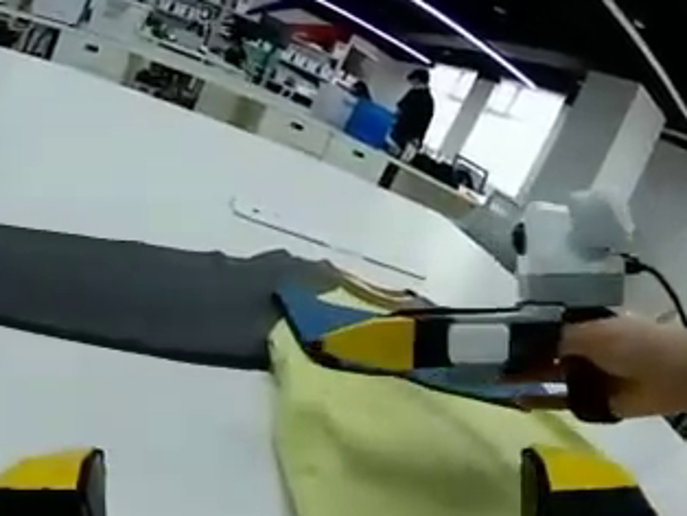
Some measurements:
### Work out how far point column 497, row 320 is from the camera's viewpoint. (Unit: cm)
25.4 centimetres

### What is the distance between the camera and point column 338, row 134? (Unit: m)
2.512 metres

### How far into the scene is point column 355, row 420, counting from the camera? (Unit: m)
0.281 metres

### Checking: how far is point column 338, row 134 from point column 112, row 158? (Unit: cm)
210.8 centimetres

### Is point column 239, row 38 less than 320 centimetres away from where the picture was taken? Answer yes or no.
no

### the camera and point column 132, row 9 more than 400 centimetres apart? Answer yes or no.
no

